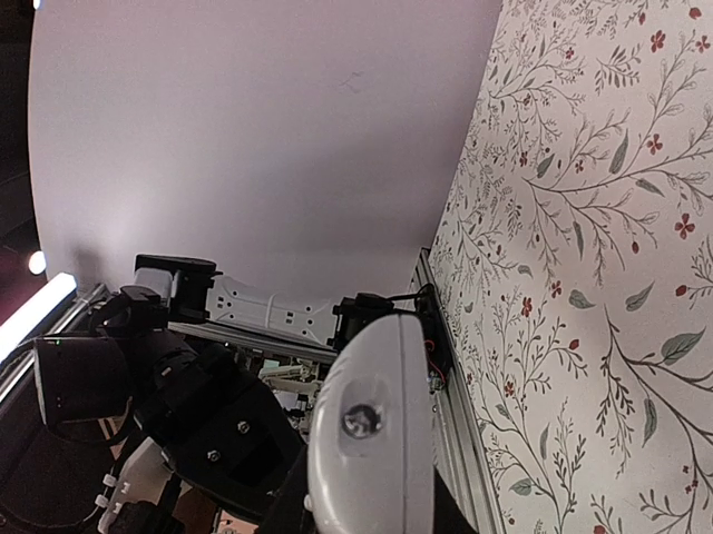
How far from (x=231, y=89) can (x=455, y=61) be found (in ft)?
1.292

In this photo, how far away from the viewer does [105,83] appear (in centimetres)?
57.7

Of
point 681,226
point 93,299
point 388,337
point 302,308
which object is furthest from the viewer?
point 93,299

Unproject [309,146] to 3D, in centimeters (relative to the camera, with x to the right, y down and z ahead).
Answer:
(-8.8, -21.3, 65.4)

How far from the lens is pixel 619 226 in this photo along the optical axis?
21.4 cm

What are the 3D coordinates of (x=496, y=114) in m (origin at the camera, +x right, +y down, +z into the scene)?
(0.188, -0.207, 0.468)

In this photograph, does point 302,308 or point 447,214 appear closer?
point 302,308

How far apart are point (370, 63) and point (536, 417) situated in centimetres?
57.5

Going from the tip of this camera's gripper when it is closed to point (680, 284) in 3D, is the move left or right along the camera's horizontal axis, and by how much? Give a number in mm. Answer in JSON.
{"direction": "right", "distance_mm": 174}

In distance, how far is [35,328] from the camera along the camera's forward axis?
0.563 metres

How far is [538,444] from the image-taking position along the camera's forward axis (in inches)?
9.85

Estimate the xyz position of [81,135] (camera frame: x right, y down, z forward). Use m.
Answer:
(-0.584, -0.276, 0.624)

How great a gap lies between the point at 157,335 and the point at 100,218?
2.139 feet

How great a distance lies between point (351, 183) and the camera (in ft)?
2.250

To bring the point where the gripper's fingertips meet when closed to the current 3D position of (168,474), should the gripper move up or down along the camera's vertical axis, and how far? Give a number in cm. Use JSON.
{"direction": "down", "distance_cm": 6.6}

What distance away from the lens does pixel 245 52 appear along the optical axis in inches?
22.47

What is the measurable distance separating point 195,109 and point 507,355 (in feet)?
2.105

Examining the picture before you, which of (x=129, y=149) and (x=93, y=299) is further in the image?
(x=93, y=299)

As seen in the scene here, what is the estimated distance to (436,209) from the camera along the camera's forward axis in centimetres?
70.6

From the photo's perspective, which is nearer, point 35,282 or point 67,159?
point 67,159

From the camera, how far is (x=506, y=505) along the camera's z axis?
0.862 ft

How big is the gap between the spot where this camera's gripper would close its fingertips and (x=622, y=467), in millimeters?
179

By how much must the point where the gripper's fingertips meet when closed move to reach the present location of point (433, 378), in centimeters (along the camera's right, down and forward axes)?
(9.9, 9.8, 39.2)

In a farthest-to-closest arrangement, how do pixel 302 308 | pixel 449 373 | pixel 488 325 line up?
1. pixel 302 308
2. pixel 449 373
3. pixel 488 325

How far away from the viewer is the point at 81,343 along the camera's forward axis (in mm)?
199

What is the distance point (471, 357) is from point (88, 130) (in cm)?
81.9

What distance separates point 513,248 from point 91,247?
0.877 meters
